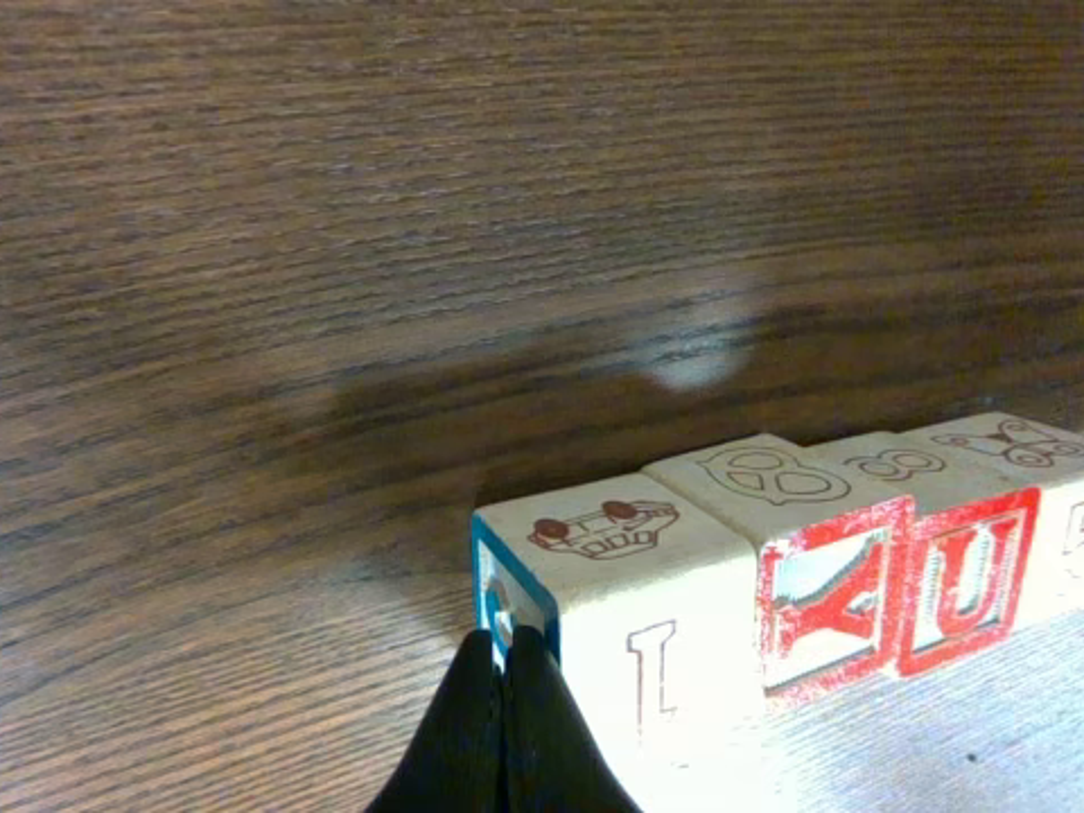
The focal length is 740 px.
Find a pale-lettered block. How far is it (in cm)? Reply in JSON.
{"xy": [976, 504], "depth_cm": 11.9}
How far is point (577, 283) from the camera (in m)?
0.114
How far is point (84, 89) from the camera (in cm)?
8.1
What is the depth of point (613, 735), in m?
0.097
